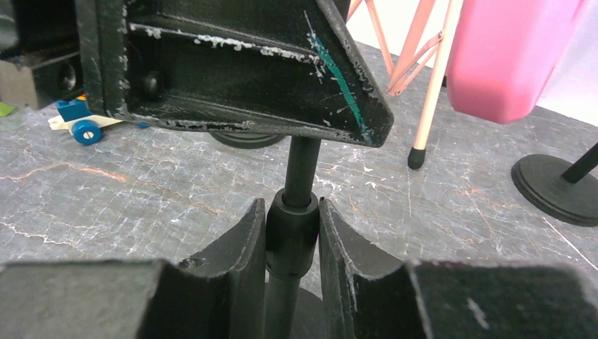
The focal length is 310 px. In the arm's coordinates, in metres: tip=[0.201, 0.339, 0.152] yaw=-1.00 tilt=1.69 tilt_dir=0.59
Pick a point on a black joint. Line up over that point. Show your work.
Black joint: at (291, 222)
Where the gripper would land: (278, 315)
Offset right in the image ≈ -0.002 m
Offset up in the image ≈ -0.019 m (measured in the arm's xy plane; from this camera angle, the point appears above the landing spot)
Image right, in the arm's axes = (cos(yaw), sin(yaw)) = (cos(-1.00), sin(-1.00)) = (0.540, -0.841)
Image up, in the arm's axes = (-sin(yaw), cos(yaw)) = (0.841, 0.540)
Move = offset right * image right + offset up * image up = -0.002 * (0.540, -0.841) + (-0.019) * (0.841, 0.540) = (-0.017, -0.009) m
Goal = tip + move = (0.201, 0.339) + (-0.017, -0.009) = (0.184, 0.330) m
Distance to move = sqrt((-0.017)^2 + (-0.009)^2) = 0.019 m
Already lined up (within 0.02 m)? 0.019 < 0.02, so yes
